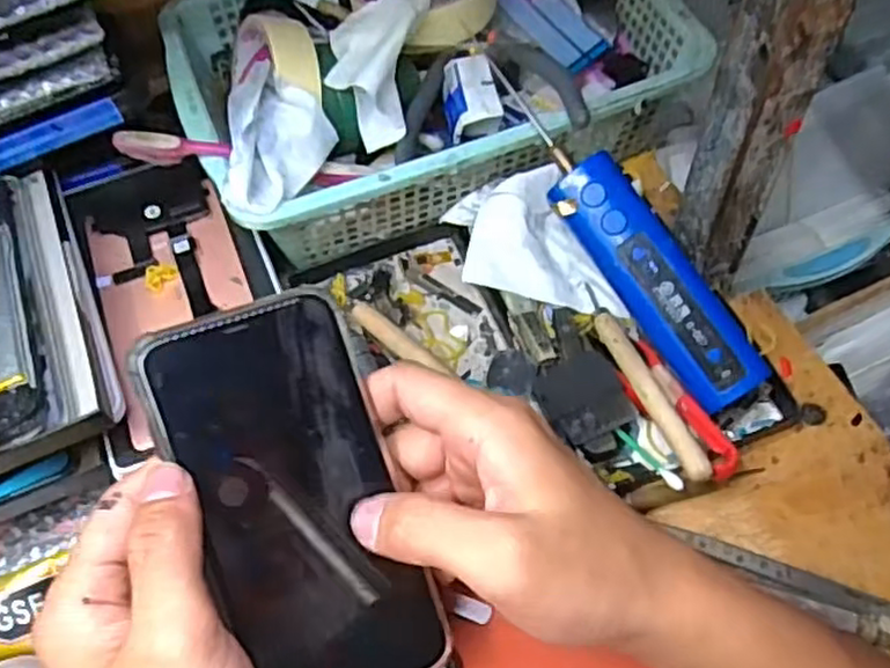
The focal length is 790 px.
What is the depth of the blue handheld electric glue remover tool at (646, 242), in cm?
37.2
